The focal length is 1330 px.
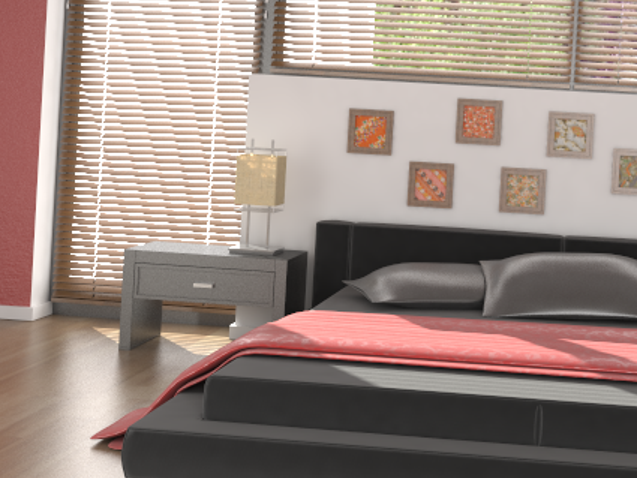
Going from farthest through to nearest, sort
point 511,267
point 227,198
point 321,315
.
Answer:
1. point 227,198
2. point 511,267
3. point 321,315

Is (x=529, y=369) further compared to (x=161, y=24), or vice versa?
(x=161, y=24)

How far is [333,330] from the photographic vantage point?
4.29 metres

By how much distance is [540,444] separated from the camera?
3602 millimetres

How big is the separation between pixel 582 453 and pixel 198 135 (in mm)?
3297

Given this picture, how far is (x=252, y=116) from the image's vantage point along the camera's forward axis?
6049mm

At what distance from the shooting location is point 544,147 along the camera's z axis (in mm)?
5793

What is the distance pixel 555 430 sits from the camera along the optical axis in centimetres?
359

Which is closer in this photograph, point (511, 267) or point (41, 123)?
point (511, 267)

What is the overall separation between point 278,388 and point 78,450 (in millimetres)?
765

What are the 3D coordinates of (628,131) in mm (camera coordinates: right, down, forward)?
(1356, -468, 5710)

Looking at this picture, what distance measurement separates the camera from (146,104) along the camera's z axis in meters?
6.50

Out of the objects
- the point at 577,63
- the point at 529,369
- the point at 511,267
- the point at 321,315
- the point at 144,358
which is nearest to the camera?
the point at 529,369

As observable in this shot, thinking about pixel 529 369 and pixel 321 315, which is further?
pixel 321 315

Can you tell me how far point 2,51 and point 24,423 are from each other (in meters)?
2.45

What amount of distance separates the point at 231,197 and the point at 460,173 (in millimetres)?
1152

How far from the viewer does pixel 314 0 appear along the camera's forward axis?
20.4 feet

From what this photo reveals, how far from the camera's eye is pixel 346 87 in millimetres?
5948

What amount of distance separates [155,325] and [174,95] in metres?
1.11

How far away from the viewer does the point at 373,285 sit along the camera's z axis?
5234mm

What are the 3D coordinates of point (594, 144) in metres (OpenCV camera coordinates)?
(1.21, -0.41, 5.75)

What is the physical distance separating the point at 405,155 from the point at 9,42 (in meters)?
1.95

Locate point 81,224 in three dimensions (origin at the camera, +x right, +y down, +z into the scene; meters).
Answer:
(-1.12, -0.08, 6.54)
